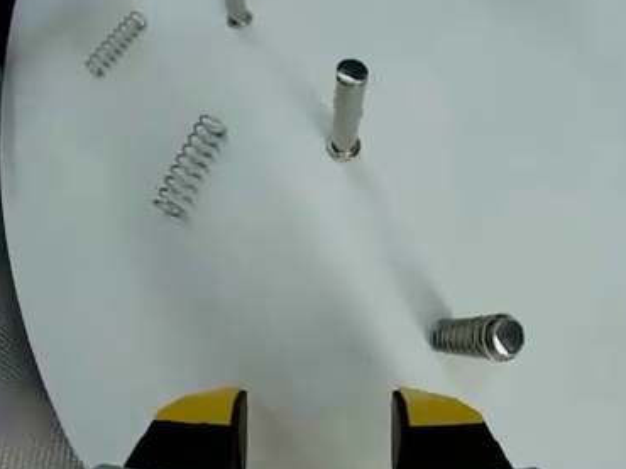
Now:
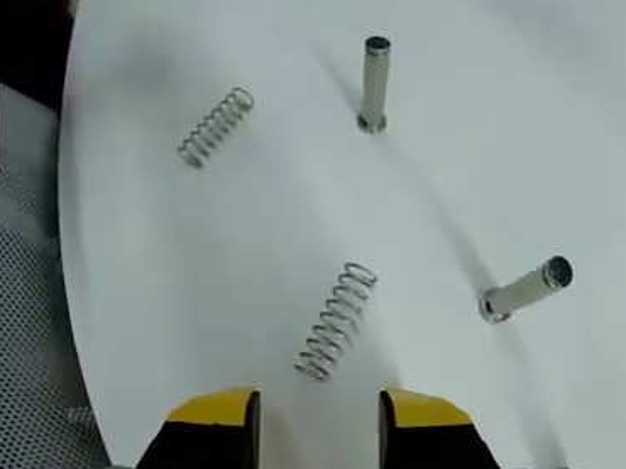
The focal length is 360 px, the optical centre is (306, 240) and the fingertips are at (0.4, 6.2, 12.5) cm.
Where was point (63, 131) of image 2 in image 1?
[3, 76]
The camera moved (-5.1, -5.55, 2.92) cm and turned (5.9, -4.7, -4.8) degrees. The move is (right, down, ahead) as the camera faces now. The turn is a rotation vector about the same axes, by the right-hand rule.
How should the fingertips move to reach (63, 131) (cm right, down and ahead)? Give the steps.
In image 1: (3, 76)
Lens distortion: too large to triangulate
Depth ≈ 21.9 cm
Right of the camera ≈ -18.5 cm
Down from the camera ≈ -8.3 cm
From the fingertips = (right, down, depth) - fingertips = (-18.5, -8.3, 21.9) - (0.4, 6.2, 12.5) = (-18.9, -14.5, 9.4) cm
Between the fingers? no
